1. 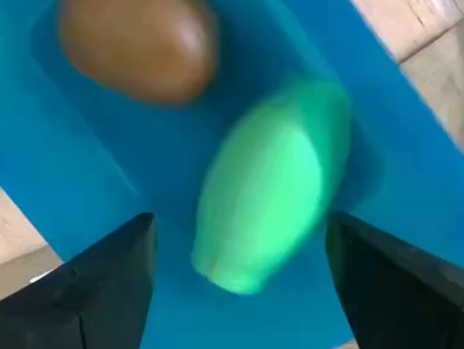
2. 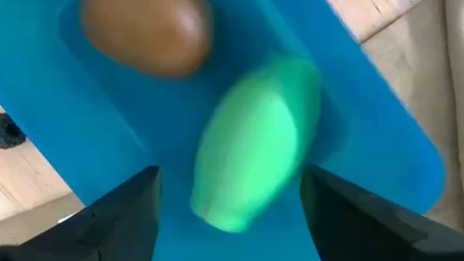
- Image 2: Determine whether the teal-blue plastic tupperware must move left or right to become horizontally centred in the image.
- right
